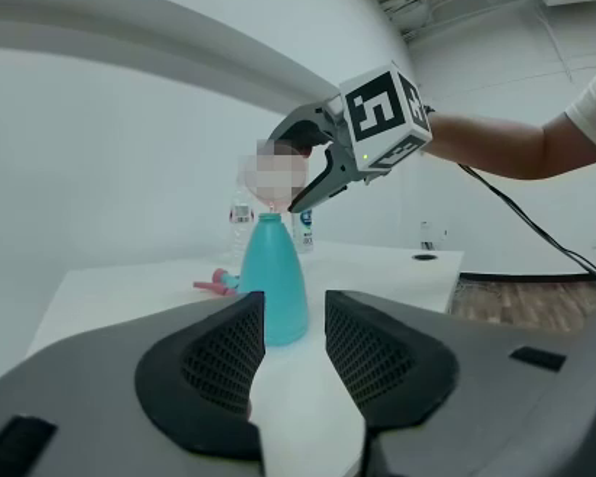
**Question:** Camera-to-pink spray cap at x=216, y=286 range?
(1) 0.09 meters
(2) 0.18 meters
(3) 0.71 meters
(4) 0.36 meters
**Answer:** 4

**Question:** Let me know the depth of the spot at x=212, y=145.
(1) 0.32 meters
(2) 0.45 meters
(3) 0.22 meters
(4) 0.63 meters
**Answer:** 4

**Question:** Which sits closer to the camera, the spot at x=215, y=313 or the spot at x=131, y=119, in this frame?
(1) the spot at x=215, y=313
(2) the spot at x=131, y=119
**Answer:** 1

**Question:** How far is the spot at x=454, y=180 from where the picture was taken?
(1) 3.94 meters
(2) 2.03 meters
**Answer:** 2

